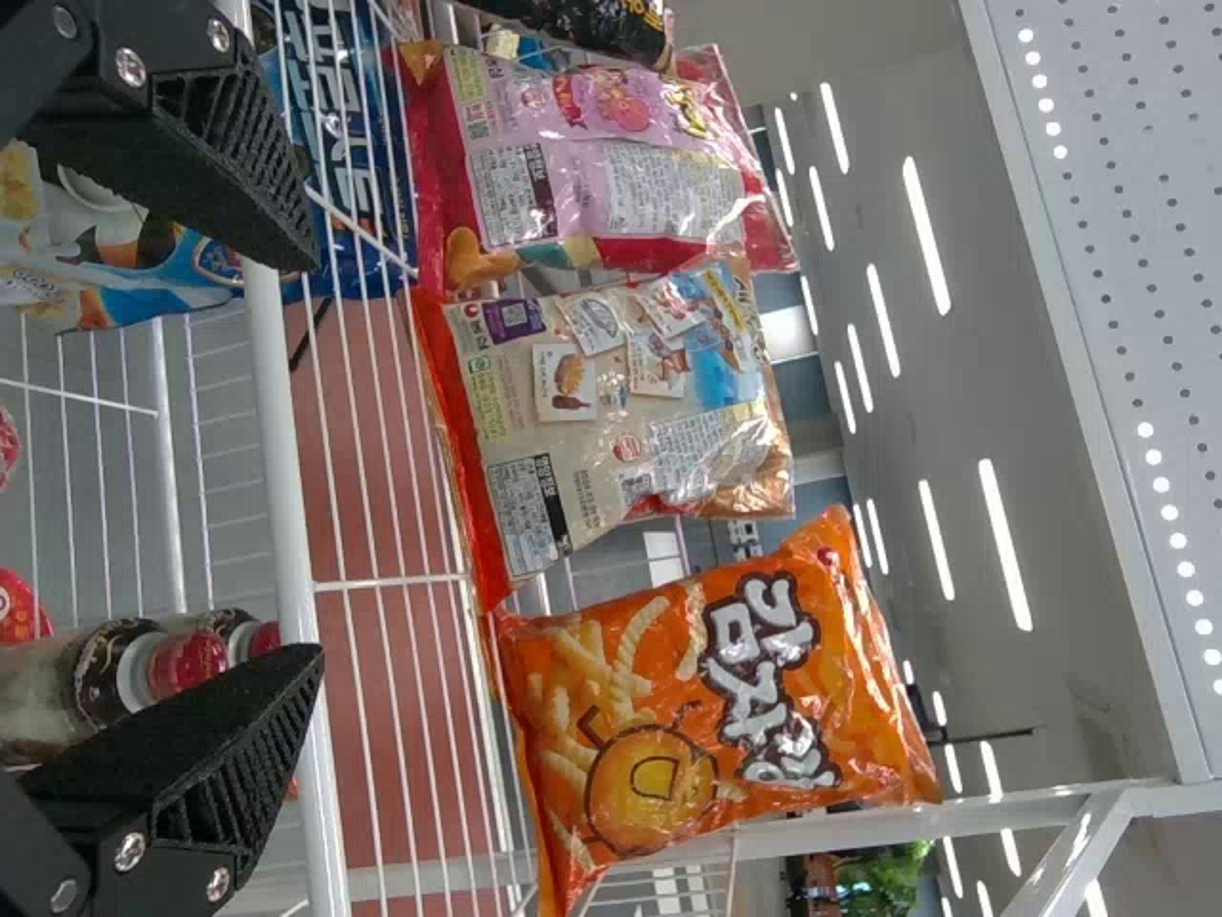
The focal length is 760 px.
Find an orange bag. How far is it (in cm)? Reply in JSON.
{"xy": [697, 709], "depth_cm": 39.3}
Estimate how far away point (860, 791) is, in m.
0.41
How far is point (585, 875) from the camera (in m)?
0.40
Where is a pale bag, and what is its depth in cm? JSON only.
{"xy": [621, 409], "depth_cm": 38.6}
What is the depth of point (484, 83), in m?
0.42
